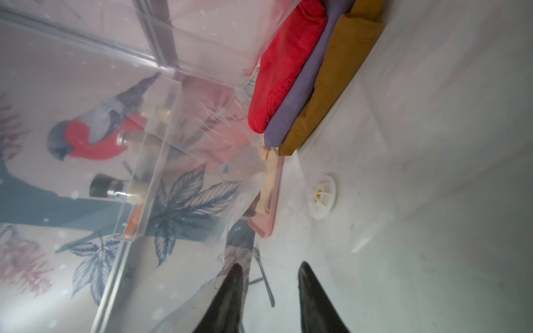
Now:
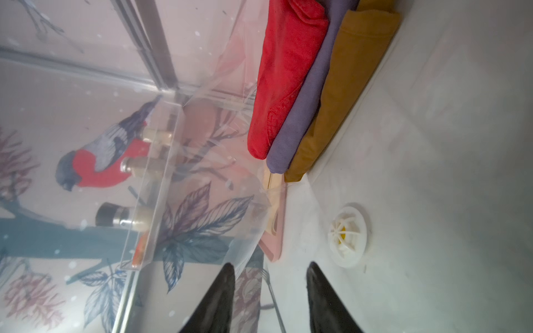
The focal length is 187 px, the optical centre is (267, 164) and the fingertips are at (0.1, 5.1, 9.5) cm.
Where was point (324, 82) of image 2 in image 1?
[318, 72]
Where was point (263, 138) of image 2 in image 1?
[263, 115]
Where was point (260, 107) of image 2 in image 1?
[261, 87]
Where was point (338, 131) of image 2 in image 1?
[325, 116]
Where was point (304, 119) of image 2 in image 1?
[299, 101]
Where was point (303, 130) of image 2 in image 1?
[298, 110]
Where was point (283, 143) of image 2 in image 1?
[280, 121]
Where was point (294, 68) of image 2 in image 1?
[294, 57]
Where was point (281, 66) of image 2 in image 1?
[283, 53]
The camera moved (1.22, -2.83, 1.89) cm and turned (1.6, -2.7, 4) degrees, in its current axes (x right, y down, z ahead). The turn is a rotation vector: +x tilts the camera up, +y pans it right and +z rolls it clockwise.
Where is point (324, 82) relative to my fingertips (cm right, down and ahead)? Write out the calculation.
In image 1: (318, 72)
Lens distortion: small, but non-square pixels can throw off triangulation
Depth by eye ≈ 21.9 cm
Right of the camera ≈ 6.7 cm
Down from the camera ≈ -8.9 cm
From the fingertips = (right, down, depth) − fingertips = (6.7, -8.9, 21.9) − (0.1, 5.1, 9.5) = (6.6, -14.0, 12.4) cm
Would the fingertips close on that exact spot? no
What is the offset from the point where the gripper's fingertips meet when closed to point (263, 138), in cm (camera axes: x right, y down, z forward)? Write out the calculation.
In image 1: (263, 115)
Lens distortion: small, but non-square pixels can throw off triangulation
Depth by eye ≈ 30.9 cm
Right of the camera ≈ -0.6 cm
Down from the camera ≈ -4.0 cm
From the fingertips = (right, down, depth) − fingertips = (-0.6, -4.0, 30.9) − (0.1, 5.1, 9.5) = (-0.7, -9.1, 21.4) cm
Would the fingertips close on that exact spot? no
